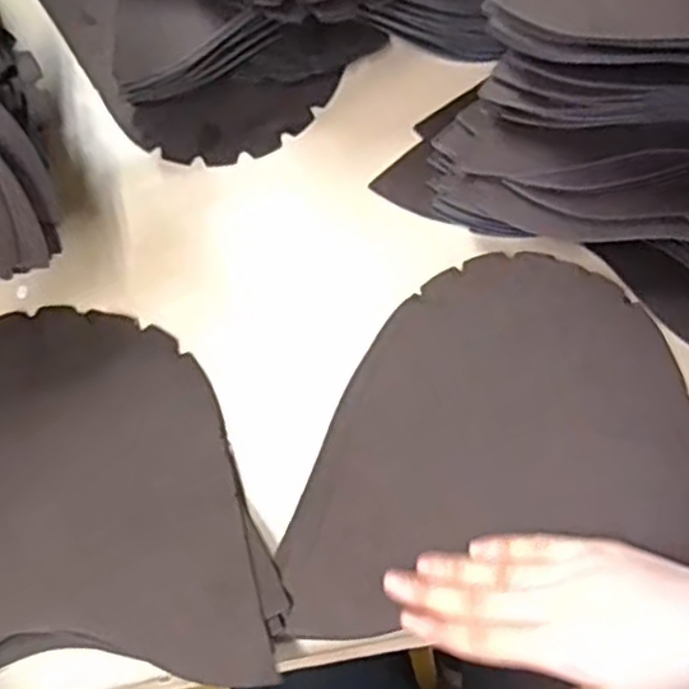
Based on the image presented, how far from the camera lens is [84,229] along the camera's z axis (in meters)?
0.53

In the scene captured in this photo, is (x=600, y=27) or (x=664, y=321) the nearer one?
(x=600, y=27)

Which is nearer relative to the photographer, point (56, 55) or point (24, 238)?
point (24, 238)

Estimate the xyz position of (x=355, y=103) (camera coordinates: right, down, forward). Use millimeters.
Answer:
(10, -155, 554)

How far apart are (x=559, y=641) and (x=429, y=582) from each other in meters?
0.07

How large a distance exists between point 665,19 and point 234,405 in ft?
1.00

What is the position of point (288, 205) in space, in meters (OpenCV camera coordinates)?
(-0.034, -0.085, 0.534)

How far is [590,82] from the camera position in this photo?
44.1 cm

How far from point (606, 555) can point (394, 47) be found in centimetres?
36.7

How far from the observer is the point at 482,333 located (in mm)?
445

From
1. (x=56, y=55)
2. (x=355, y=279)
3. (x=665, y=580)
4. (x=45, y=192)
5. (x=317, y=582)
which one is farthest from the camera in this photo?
(x=56, y=55)

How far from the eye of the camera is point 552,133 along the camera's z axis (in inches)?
18.35

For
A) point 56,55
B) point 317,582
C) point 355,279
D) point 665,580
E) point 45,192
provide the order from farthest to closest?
point 56,55
point 355,279
point 45,192
point 317,582
point 665,580

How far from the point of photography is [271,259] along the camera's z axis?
1.720 feet

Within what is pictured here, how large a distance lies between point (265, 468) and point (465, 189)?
20.3cm

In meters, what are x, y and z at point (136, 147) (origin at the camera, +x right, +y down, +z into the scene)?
(-0.131, -0.123, 0.550)

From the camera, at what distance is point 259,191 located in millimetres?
538

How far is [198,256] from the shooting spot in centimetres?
52.6

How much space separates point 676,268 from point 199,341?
29.7 centimetres

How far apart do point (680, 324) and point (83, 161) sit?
39.3 centimetres

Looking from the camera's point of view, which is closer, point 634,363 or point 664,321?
point 634,363

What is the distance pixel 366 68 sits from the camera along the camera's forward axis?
1.857 ft

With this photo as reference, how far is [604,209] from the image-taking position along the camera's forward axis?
465 mm
